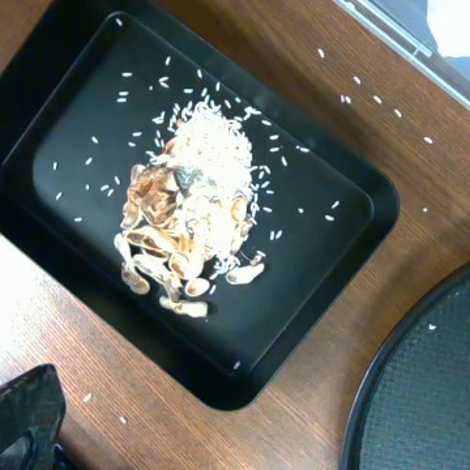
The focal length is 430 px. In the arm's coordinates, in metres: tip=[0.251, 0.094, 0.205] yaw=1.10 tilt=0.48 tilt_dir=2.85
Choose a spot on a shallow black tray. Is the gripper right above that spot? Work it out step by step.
Shallow black tray: at (11, 170)
Spot straight below the gripper: (296, 287)
Error right in the picture ~ -0.223 m
Error up in the picture ~ 0.085 m
Picture right, in the arm's axes = (cos(yaw), sin(yaw)) = (cos(1.10), sin(1.10)) = (0.454, 0.891)
Picture up, in the arm's axes = (-sin(yaw), cos(yaw)) = (-0.891, 0.454)
Move = error right * picture right + error up * picture up = -0.223 * (0.454, 0.891) + 0.085 * (-0.891, 0.454) = (-0.177, -0.160) m
Target = tip + move = (0.251, 0.094) + (-0.177, -0.160) = (0.074, -0.066) m
Length of the move = sqrt((-0.177)**2 + (-0.160)**2) = 0.239 m
Lined up (within 0.02 m)? 0.239 >= 0.02, so no
